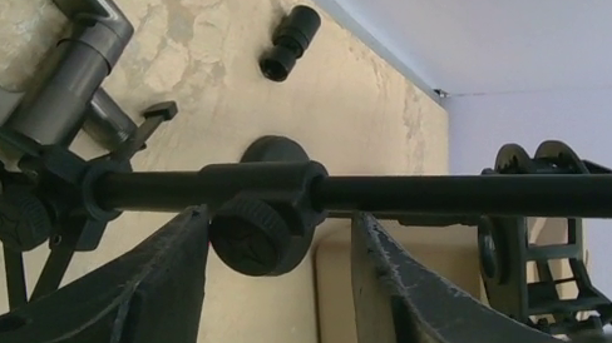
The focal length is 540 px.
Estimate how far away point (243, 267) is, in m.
0.151
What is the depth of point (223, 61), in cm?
38.4
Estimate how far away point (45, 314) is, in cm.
7.7
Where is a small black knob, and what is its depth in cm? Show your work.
Pixel: (18, 213)
Edge pixels: (1, 194), (39, 245)
Span in the image = sqrt((39 - 1)^2 + (245 - 194)^2) = 64 px
Real span: about 2.2 cm
Depth = focal length * real span / span in the image = 540 * 2.2 / 64 = 18.6 cm
